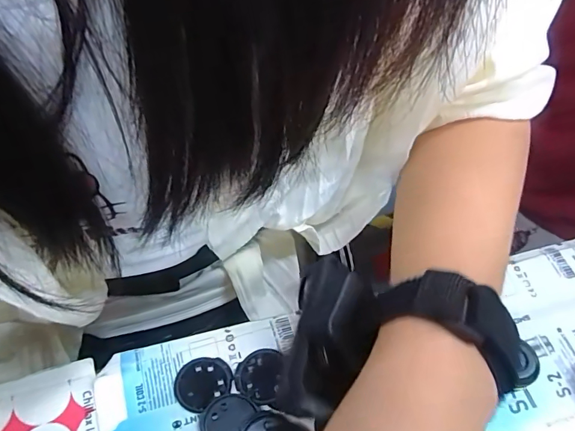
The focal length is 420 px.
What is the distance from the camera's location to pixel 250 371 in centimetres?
22.2

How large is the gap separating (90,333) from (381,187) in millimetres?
201

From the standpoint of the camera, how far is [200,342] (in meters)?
0.233

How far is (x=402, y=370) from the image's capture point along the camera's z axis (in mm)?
129

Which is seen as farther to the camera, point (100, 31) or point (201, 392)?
point (201, 392)

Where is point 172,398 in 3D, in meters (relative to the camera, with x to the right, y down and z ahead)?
(-0.061, 0.098, 0.214)

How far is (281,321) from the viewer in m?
0.245

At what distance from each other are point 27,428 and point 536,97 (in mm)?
312

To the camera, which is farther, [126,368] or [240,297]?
[240,297]

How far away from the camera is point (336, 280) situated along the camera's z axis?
17.7 cm

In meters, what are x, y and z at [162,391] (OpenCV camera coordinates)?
(-0.067, 0.095, 0.216)

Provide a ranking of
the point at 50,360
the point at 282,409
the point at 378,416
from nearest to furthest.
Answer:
the point at 378,416
the point at 282,409
the point at 50,360

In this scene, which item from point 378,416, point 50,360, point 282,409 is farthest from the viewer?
point 50,360

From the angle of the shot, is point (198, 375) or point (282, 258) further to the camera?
point (282, 258)

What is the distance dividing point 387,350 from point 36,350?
21.4 cm

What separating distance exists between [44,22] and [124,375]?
166 millimetres

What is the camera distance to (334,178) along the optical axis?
22.8 cm

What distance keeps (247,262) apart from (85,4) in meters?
0.172

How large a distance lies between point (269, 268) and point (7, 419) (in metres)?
0.169

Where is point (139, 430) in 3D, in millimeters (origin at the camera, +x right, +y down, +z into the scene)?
(-75, 109, 202)

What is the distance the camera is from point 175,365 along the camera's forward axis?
22.5cm

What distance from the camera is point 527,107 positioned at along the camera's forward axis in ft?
0.754

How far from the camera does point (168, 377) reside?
0.725 feet
